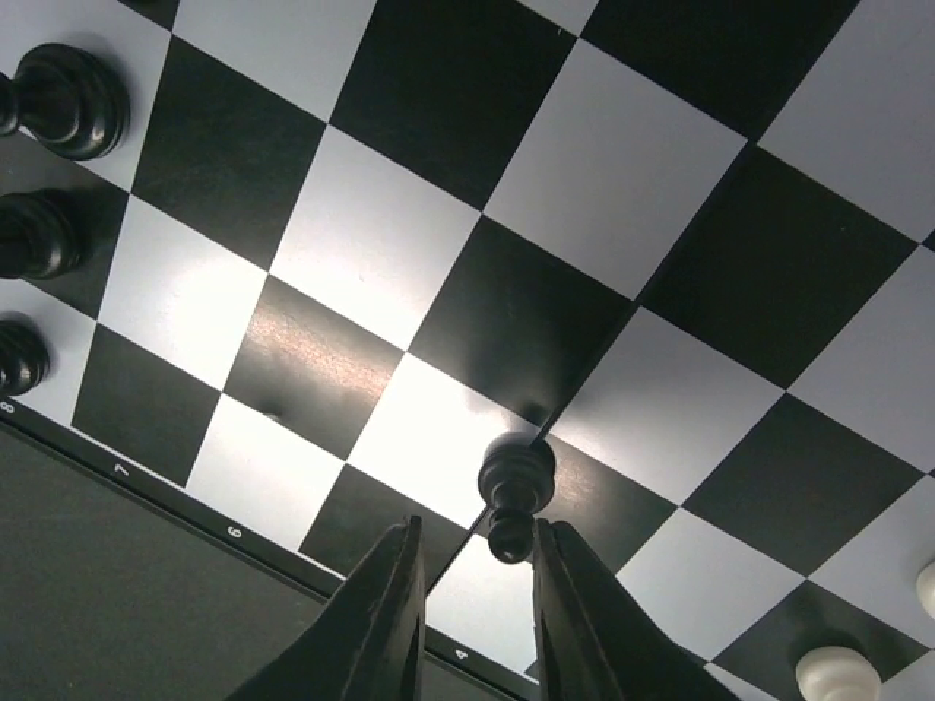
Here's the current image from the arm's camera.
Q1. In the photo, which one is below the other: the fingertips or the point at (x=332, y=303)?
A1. the fingertips

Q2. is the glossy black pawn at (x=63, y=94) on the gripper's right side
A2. no

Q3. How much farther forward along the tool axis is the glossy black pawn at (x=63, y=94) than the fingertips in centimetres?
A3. 3.4 cm

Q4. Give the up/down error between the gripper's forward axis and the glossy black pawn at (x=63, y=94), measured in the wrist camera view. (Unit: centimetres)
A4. 6.9 cm up

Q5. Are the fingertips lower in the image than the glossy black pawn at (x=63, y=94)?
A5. yes

